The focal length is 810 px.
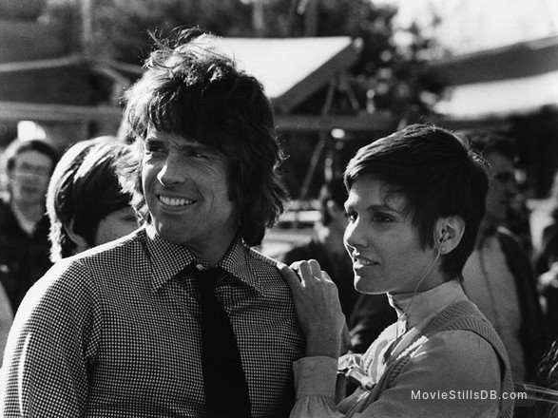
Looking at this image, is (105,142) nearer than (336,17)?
Yes

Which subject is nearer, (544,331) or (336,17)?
(544,331)

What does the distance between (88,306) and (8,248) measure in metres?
2.01

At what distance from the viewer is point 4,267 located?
3.24 metres

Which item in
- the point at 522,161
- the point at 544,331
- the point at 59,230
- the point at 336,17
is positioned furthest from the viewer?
the point at 336,17

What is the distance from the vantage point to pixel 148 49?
7.09ft

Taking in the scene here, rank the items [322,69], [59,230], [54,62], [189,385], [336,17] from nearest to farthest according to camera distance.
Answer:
[189,385], [59,230], [322,69], [54,62], [336,17]

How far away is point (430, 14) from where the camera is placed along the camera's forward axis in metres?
6.01

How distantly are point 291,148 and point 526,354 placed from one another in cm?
432

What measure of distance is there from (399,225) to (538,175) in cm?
481

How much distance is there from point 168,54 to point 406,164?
1.94 feet

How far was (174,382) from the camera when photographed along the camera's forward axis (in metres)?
1.55

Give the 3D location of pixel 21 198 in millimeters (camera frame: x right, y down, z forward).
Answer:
(-1181, -50, 3714)

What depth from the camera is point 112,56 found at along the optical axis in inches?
463

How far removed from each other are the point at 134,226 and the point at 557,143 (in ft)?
15.0

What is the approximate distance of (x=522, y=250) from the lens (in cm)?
289

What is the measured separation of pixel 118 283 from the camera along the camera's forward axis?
5.20 feet

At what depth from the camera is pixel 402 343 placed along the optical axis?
5.52 ft

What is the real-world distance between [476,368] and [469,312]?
0.15 metres

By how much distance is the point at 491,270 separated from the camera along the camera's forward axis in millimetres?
2705

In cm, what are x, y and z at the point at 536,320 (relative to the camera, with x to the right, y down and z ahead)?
(87, 38, 274)

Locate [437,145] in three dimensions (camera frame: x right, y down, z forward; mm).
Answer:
(335, -134, 1712)

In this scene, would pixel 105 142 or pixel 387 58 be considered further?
pixel 387 58
